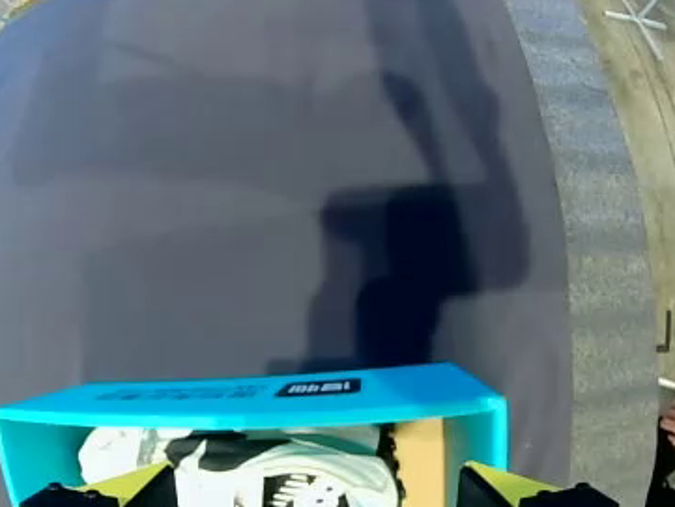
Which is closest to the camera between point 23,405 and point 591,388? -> point 23,405
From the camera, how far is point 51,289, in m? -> 0.362m
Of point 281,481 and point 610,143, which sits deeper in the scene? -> point 610,143
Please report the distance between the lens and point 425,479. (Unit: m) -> 0.303m
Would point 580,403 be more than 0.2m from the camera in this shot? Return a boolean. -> true
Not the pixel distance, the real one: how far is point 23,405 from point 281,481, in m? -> 0.224m
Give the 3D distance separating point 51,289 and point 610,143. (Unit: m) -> 0.637m
